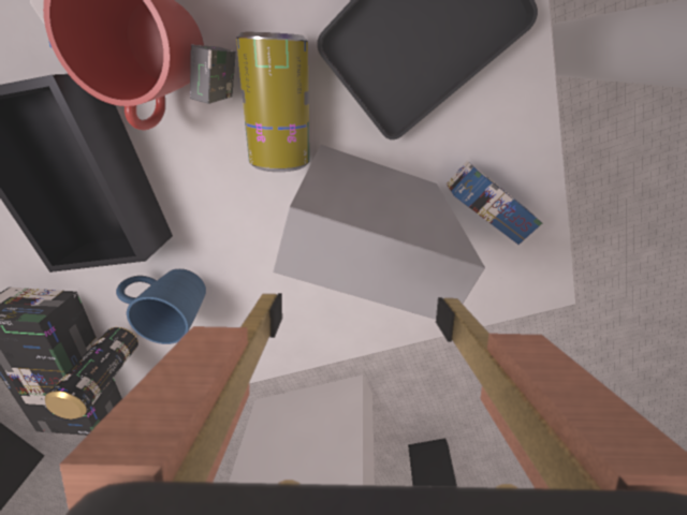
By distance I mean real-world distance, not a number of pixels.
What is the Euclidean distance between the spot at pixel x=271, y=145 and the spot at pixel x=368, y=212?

13.9 centimeters

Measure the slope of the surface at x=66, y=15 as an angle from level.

86 degrees

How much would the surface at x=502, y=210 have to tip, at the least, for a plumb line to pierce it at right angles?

0 degrees

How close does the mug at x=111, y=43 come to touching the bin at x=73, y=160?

3.5 centimeters

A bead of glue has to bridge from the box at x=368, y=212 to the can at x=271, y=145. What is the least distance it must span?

0.5 centimeters

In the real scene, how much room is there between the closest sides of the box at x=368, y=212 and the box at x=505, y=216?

1.1 centimeters

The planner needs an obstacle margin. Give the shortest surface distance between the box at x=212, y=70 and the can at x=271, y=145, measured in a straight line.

1.4 centimeters

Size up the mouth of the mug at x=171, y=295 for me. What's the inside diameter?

7.3 centimeters

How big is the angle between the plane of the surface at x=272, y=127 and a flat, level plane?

4 degrees

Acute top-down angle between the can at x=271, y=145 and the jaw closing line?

90 degrees

